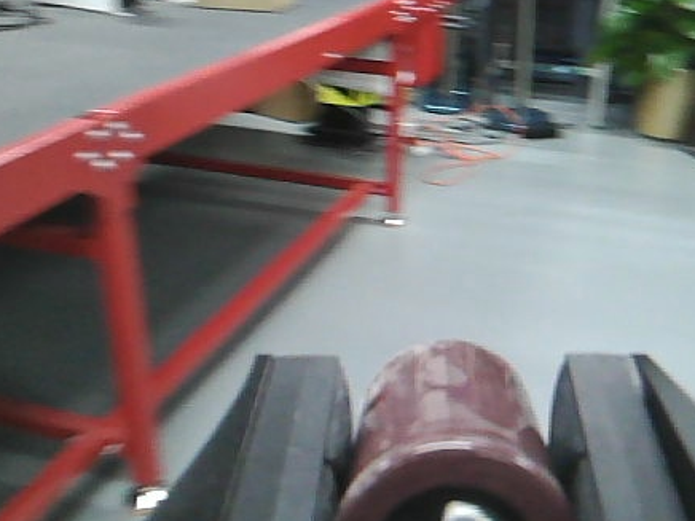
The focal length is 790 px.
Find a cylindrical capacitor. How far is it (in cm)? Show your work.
Position in the image: (455, 509)
Opposite edges: (353, 473), (550, 473)
Apparent span = 550 − 353 = 197 px
Physical span ≈ 2.4 cm
Distance = focal length × physical span / apparent span = 790 × 2.4 / 197 = 9.6 cm
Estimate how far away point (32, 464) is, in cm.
151.2
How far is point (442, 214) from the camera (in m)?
2.642
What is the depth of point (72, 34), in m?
1.749
